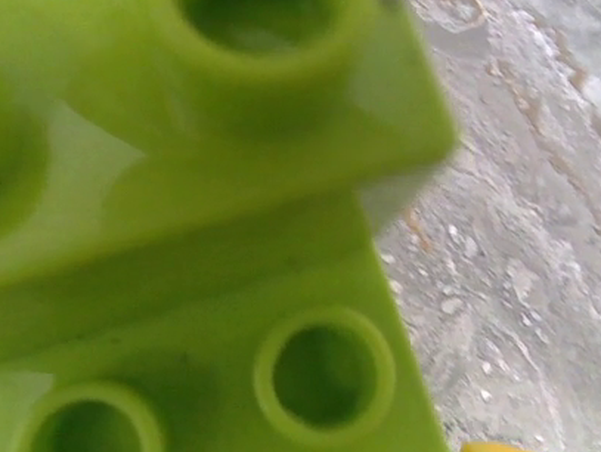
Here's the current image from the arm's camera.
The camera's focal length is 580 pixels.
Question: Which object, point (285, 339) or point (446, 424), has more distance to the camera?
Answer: point (446, 424)

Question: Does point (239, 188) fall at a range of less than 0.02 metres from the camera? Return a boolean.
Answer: false

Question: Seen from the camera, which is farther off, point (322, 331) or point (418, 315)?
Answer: point (418, 315)

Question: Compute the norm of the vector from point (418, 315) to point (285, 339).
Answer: approx. 0.105 metres

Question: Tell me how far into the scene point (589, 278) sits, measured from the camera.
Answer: approx. 0.159 metres

